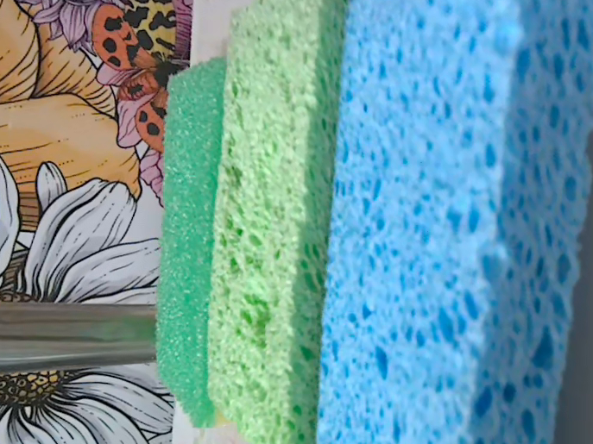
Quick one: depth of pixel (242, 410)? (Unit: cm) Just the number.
17.1
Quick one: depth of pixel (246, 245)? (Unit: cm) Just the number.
17.2
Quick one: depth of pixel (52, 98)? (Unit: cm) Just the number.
61.7
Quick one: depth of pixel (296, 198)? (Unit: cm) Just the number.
14.3
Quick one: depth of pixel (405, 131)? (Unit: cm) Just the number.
9.7
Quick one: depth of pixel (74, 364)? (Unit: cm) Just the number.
27.7
